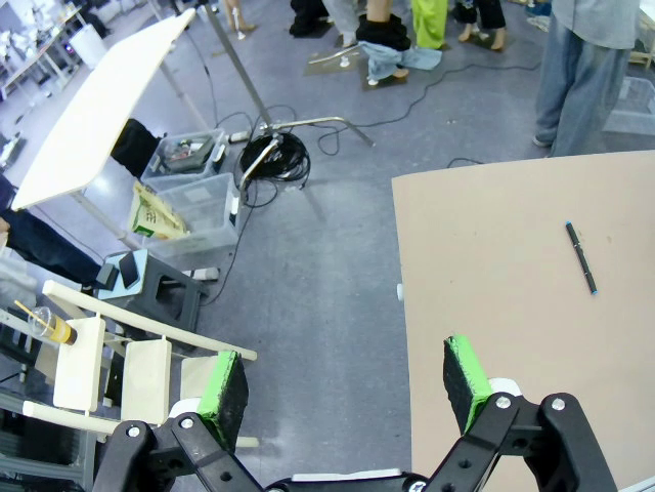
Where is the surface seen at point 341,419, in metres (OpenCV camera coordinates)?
(0.052, 0.627, 1.288)

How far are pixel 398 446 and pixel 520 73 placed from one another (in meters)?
2.136

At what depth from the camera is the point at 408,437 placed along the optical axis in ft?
3.921

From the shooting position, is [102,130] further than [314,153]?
No

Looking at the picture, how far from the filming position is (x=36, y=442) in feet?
3.967

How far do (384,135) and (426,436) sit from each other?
170.0cm

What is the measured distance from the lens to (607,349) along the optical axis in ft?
1.401

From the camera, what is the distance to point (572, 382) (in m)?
0.424

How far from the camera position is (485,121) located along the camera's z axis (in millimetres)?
1777

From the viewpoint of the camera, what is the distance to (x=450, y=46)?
2.145 metres

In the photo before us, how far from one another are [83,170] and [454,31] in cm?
246.4

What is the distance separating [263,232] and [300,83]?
3.835 feet

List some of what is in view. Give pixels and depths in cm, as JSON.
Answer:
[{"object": "dark pen", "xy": [582, 257], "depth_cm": 49.6}]

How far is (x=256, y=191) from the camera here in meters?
1.963

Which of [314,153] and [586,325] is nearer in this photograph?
[586,325]

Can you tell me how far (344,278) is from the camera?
1570 millimetres

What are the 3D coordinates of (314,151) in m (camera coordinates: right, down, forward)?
(-0.069, -0.549, 1.989)

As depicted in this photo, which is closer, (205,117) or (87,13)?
(205,117)
